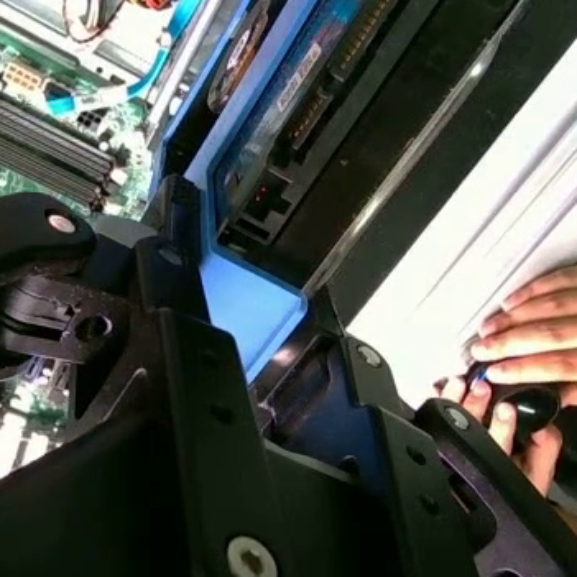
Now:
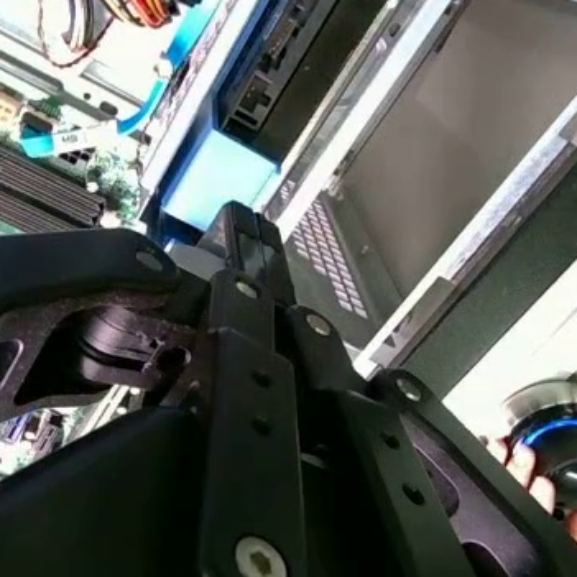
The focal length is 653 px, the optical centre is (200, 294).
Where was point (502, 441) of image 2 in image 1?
[460, 377]
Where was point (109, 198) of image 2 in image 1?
[117, 156]
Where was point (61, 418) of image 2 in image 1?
hidden
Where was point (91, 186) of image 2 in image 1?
[102, 146]
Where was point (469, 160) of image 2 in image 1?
hidden
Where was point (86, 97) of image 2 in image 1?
[98, 71]
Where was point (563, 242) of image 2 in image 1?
[461, 157]
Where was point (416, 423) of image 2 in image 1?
on the gripper
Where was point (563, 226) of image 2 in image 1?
[460, 144]
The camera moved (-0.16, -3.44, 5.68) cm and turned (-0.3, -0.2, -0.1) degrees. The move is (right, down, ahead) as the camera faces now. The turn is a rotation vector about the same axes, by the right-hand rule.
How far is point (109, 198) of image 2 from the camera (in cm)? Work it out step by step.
Match in image 1: (117, 156)
Lens distortion: small
Corrected for the turn = (117, 156) rotated by (0.3, 0.2, 0.1) degrees = (119, 152)
Shift in y = 152 - 198 = -46 px
Pixels from centre = 152 - 294 = -142 px
Depth = (focal length · move down - pixels from centre · move ahead) / shift = (653 · (-3.44) - (-142) · 5.68) / (-46) = (-2246.32 - (-806.56)) / (-46) = -1439.76 / (-46) = 31.3 cm
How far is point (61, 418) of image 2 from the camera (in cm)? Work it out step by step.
Match in image 1: hidden, so can't triangulate
Depth ≈ 39.3 cm
